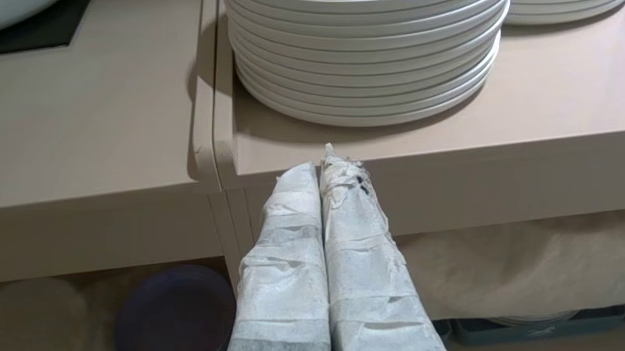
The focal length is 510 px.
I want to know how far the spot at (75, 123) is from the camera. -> around 0.449 m
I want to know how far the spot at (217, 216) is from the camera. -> around 0.410 m
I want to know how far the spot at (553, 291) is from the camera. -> around 0.700 m
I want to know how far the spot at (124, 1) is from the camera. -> around 0.640 m
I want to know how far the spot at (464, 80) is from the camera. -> around 0.407 m
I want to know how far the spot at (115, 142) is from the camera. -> around 0.424 m
